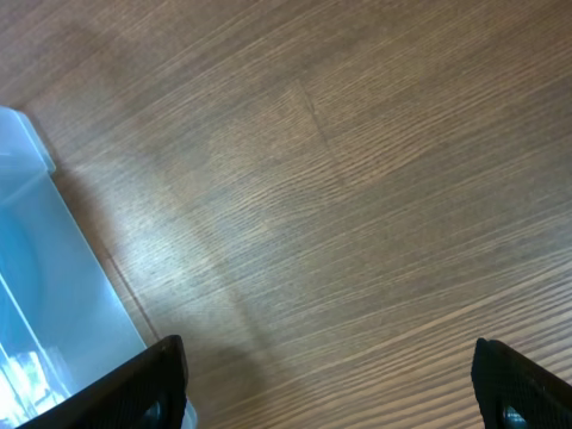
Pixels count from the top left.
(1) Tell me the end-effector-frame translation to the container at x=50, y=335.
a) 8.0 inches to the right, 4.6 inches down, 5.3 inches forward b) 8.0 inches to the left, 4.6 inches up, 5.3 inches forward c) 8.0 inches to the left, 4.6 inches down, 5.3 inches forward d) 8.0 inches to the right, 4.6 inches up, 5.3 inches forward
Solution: c) 8.0 inches to the left, 4.6 inches down, 5.3 inches forward
